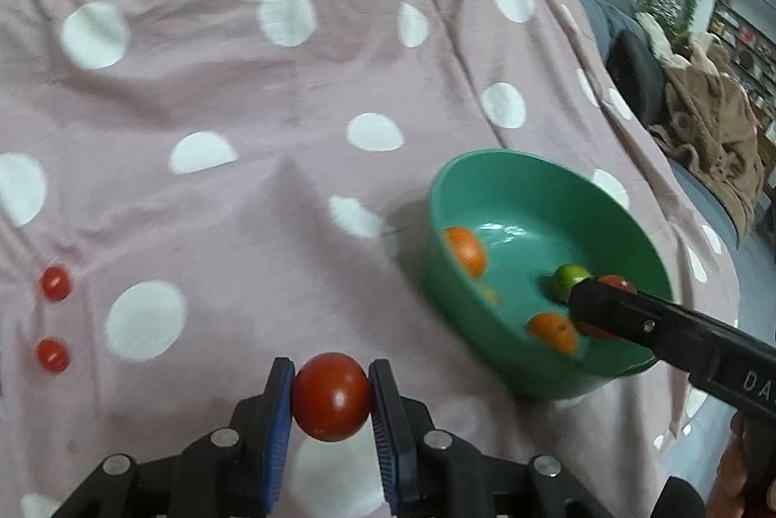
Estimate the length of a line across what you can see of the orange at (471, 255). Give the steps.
True size ≈ 3.9 cm
Edge pixels: (456, 226), (481, 274)
Size in the image = √((481 − 456)² + (274 − 226)²) = 54 px
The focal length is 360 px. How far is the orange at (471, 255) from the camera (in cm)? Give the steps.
Distance from the camera = focal length × true size ÷ size in the image = 360 × 3.9 ÷ 54 = 26.0 cm
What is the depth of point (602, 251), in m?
0.263
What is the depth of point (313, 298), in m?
0.255
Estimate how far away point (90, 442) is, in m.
0.179
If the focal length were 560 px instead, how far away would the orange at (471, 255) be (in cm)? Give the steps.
Distance from the camera = focal length × true size ÷ size in the image = 560 × 3.9 ÷ 54 = 40.4 cm
